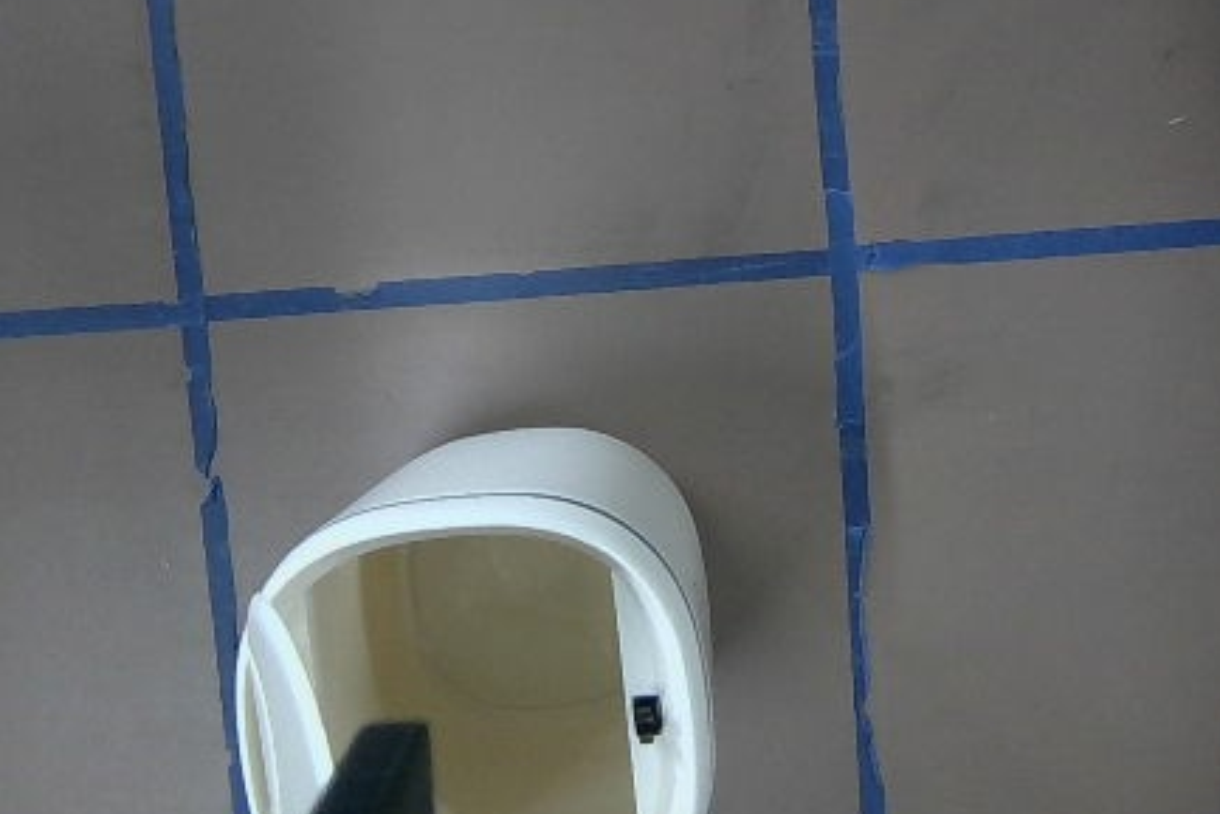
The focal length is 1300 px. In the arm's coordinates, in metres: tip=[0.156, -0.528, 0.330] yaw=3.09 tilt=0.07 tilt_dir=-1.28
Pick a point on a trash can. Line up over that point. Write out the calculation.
Trash can: pixel (497, 522)
Spot straight below the gripper: (780, 397)
Error right in the image ~ -0.079 m
Error up in the image ~ -0.015 m
Image right, in the arm's axes = (cos(yaw), sin(yaw)) = (cos(3.09), sin(3.09)) = (-0.999, 0.052)
Image up, in the arm's axes = (-sin(yaw), cos(yaw)) = (-0.052, -0.999)
Move = error right * image right + error up * image up = -0.079 * (-0.999, 0.052) + (-0.015) * (-0.052, -0.999) = (0.080, 0.011) m
New position = tip + move = (0.156, -0.528) + (0.080, 0.011) = (0.236, -0.517) m
Length of the move = sqrt(0.080**2 + 0.011**2) = 0.081 m
Lined up before the move (within 0.02 m)? 0.081 >= 0.02, so no
